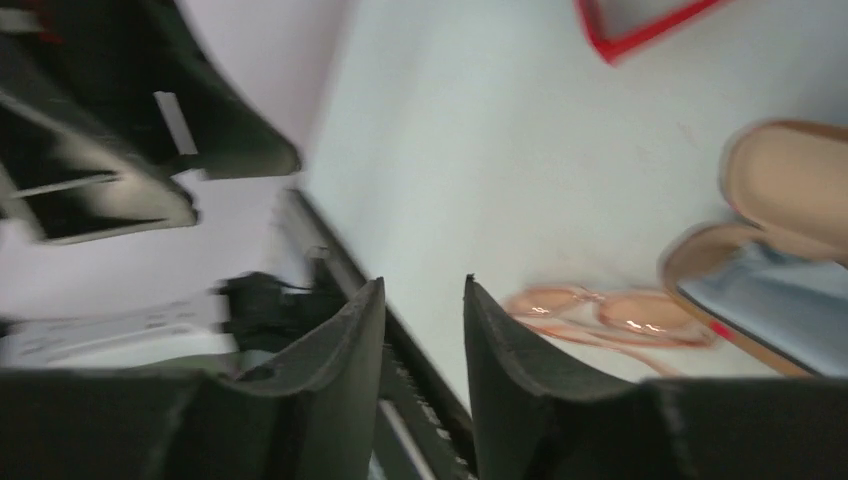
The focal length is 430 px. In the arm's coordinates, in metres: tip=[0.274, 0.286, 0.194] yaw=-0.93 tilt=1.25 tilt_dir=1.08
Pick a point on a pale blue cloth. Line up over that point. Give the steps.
Pale blue cloth: at (775, 294)
Where the gripper would land: (656, 294)
Offset right in the image ≈ 0.065 m
Offset up in the image ≈ -0.001 m
Image right, in the arm's axes = (cos(yaw), sin(yaw)) = (cos(-0.93), sin(-0.93)) = (0.598, -0.802)
Image up, in the arm's axes = (-sin(yaw), cos(yaw)) = (0.802, 0.598)
Move = offset right × image right + offset up × image up = 0.065 × (0.598, -0.802) + (-0.001) × (0.802, 0.598) = (0.038, -0.053) m
New position = tip + move = (0.274, 0.286) + (0.038, -0.053) = (0.312, 0.233) m
Distance to move = √(0.038² + (-0.053)²) = 0.065 m
Lined up before the move (within 0.02 m)? 0.065 ≥ 0.02, so no
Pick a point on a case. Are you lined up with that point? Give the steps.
Case: at (784, 172)
Where the gripper would land: (656, 294)
Offset right in the image ≈ 0.074 m
Offset up in the image ≈ 0.054 m
Image right, in the arm's axes = (cos(yaw), sin(yaw)) = (cos(-0.93), sin(-0.93)) = (0.598, -0.802)
Image up, in the arm's axes = (-sin(yaw), cos(yaw)) = (0.802, 0.598)
Move = offset right × image right + offset up × image up = 0.074 × (0.598, -0.802) + 0.054 × (0.802, 0.598) = (0.088, -0.027) m
New position = tip + move = (0.274, 0.286) + (0.088, -0.027) = (0.362, 0.259) m
Distance to move = √(0.088² + (-0.027)²) = 0.092 m
Lined up (within 0.02 m)? 0.092 ≥ 0.02, so no
